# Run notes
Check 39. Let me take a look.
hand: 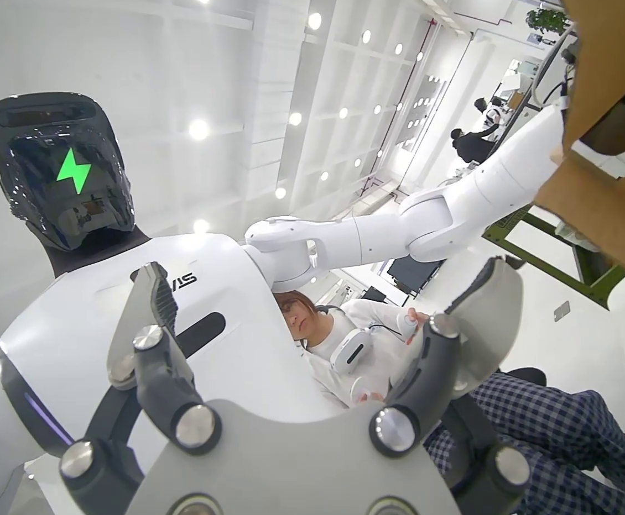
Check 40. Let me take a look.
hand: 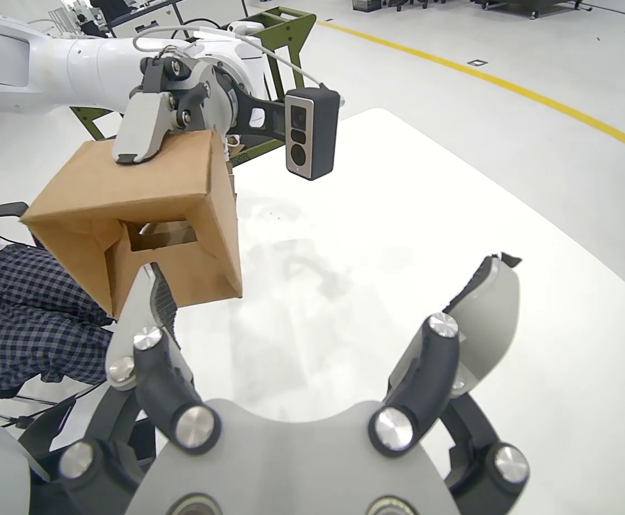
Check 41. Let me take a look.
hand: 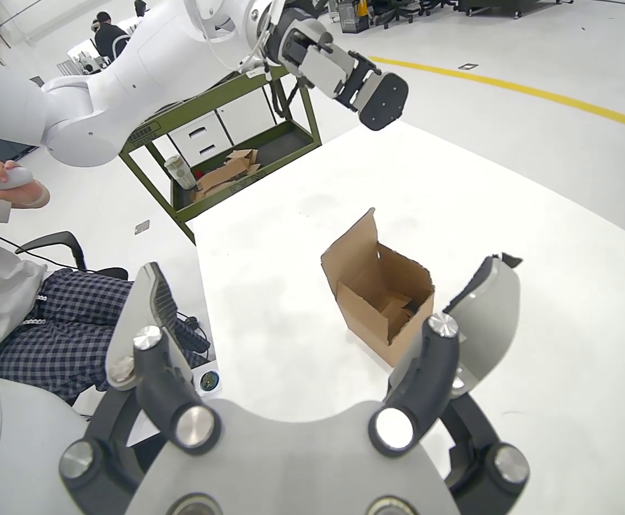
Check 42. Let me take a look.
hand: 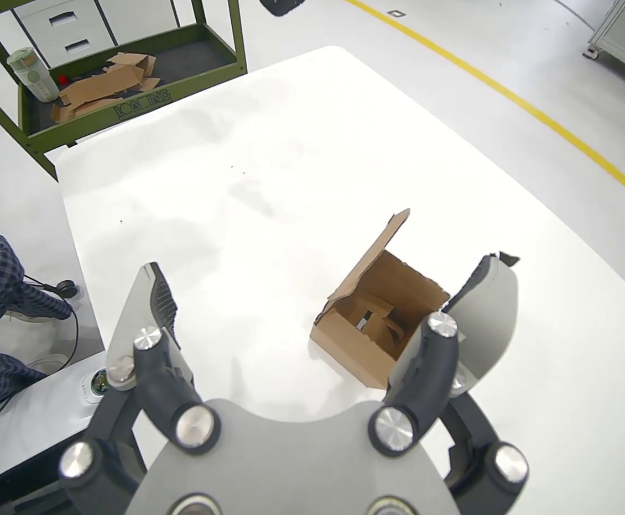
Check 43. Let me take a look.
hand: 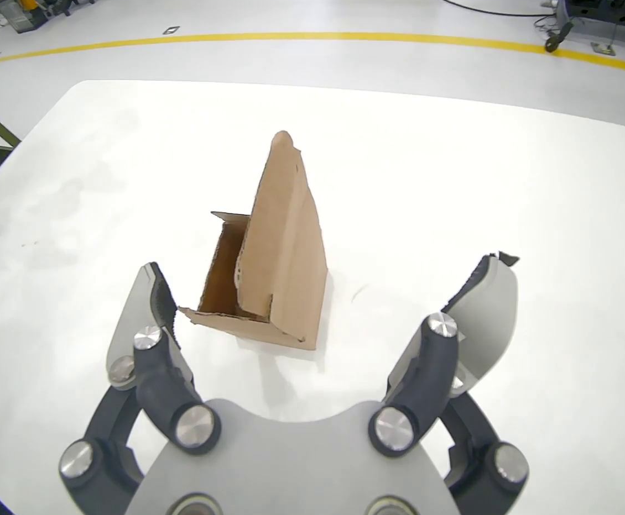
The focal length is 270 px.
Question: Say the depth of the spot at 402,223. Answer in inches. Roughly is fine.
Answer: Approx. 11 in.

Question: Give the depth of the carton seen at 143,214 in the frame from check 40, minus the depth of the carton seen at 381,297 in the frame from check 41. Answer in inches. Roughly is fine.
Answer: -10 in.

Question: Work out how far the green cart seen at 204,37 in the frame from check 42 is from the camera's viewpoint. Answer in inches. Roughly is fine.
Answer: Approx. 34 in.

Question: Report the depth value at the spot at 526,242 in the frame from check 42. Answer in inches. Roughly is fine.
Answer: Approx. 14 in.

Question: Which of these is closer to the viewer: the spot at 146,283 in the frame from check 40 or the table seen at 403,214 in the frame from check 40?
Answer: The spot at 146,283 in the frame from check 40.

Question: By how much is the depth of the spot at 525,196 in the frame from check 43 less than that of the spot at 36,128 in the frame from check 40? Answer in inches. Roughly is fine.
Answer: 94 in.

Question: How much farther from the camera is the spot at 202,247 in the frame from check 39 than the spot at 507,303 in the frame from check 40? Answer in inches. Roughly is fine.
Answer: 10 in.

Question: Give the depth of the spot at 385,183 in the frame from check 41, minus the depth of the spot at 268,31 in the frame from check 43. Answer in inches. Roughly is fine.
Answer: -42 in.

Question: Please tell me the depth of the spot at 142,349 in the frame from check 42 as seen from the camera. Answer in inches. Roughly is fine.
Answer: Approx. 3 in.

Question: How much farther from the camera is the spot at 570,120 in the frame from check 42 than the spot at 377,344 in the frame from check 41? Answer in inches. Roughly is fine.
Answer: 43 in.

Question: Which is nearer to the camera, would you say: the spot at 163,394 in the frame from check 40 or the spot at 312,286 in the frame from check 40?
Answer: The spot at 163,394 in the frame from check 40.

